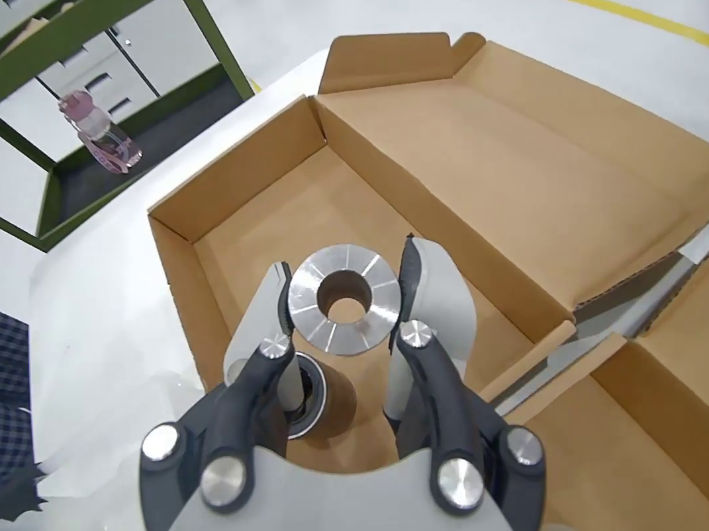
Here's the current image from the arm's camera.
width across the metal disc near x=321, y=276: 3.8 centimetres.
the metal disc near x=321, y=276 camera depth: 10.9 centimetres.
